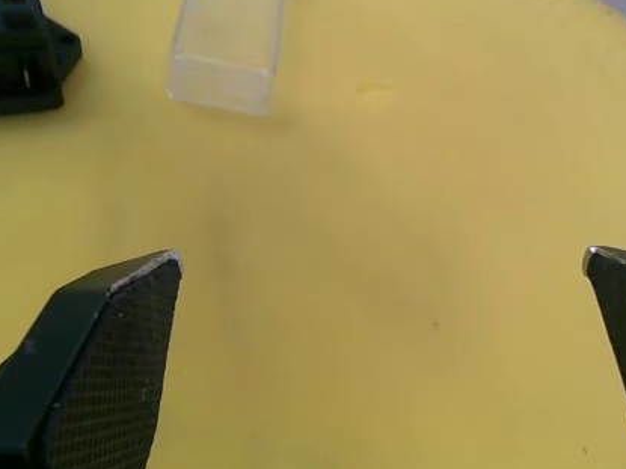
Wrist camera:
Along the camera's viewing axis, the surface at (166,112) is 20 centimeters out.
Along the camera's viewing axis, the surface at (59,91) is 19 centimeters out.
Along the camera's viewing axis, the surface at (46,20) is 20 centimeters out.
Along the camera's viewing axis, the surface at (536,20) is 31 centimeters out.
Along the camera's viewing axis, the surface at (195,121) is 21 centimeters out.
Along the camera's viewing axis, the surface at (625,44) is 32 centimeters out.
